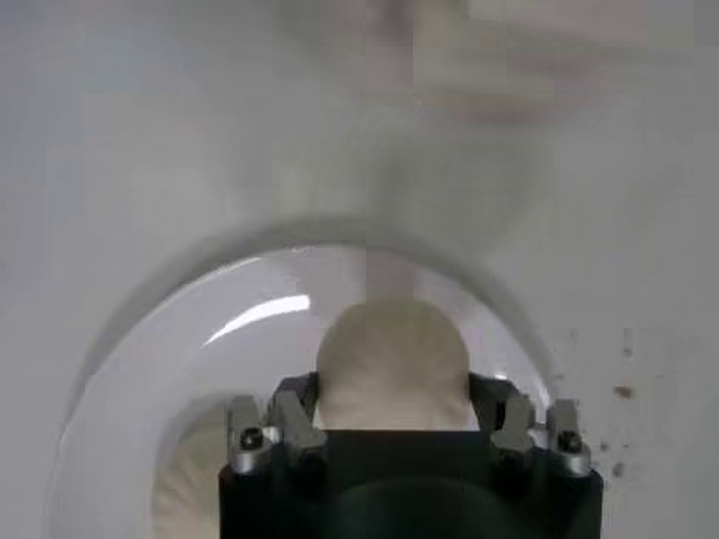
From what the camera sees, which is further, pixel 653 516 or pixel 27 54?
pixel 653 516

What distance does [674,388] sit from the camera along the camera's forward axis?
382mm

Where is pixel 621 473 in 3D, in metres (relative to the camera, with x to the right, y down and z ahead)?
(0.208, 0.162, 0.372)

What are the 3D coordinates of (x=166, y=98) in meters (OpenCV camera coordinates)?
(-0.136, -0.120, 0.339)

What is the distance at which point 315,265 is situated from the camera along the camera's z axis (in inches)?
12.55

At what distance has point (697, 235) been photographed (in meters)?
0.392

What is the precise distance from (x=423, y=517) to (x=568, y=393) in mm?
292

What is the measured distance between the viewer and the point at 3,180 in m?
0.322

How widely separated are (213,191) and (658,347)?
36.8 cm

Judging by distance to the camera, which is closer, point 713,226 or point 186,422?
point 186,422

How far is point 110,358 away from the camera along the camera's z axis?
299 millimetres

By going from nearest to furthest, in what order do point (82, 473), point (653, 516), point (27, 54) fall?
1. point (82, 473)
2. point (27, 54)
3. point (653, 516)

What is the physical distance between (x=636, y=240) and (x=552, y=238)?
2.92 inches

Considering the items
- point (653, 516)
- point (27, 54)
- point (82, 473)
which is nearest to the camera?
point (82, 473)

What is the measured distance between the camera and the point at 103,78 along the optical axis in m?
0.334

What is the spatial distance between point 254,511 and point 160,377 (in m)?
0.211

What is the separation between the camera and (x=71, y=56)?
1.091ft

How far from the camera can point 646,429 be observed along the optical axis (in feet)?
1.237

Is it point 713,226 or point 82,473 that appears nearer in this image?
point 82,473

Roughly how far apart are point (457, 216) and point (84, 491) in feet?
1.020

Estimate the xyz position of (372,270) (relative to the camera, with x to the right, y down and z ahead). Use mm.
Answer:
(9, 1, 324)

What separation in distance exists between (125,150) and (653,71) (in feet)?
1.384

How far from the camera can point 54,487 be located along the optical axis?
29.4cm
